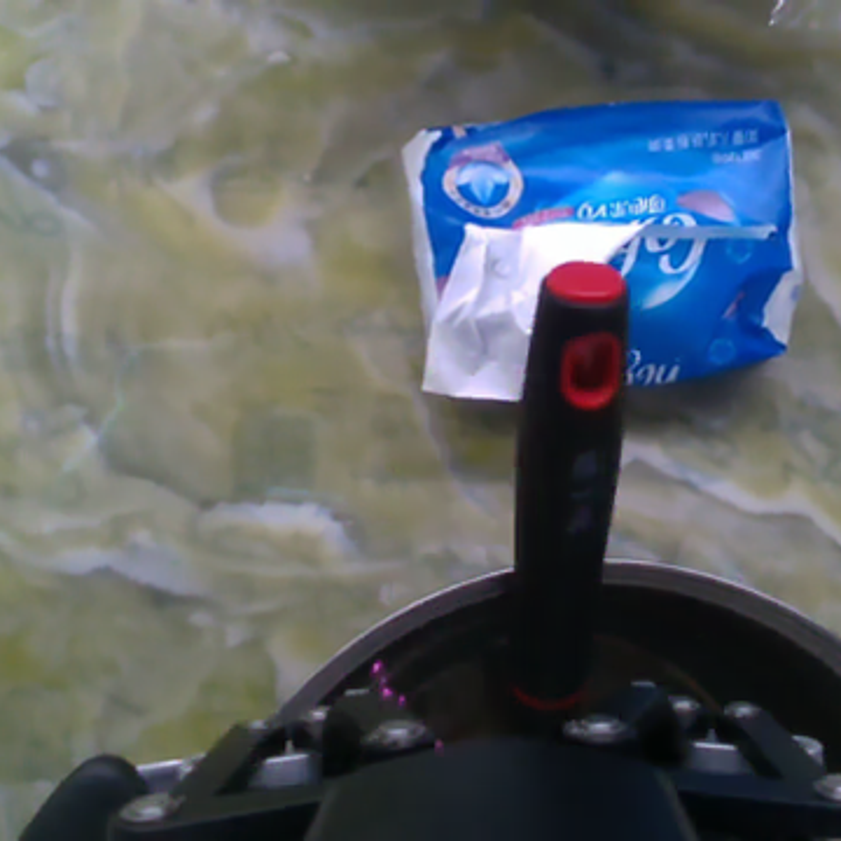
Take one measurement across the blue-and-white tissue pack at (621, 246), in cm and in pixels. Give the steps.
Real size ~ 14.0 cm
Edges: (417, 265), (792, 231)
Size in pixels = sqrt((792 - 417)**2 + (265 - 231)**2) = 377 px
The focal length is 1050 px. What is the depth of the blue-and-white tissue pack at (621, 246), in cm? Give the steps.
Depth = focal length * real size / size in pixels = 1050 * 14.0 / 377 = 39.0 cm
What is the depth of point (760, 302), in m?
0.401
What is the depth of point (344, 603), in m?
0.421
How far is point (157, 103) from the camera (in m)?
0.421
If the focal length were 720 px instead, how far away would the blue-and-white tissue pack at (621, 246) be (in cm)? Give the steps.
Depth = focal length * real size / size in pixels = 720 * 14.0 / 377 = 26.7 cm
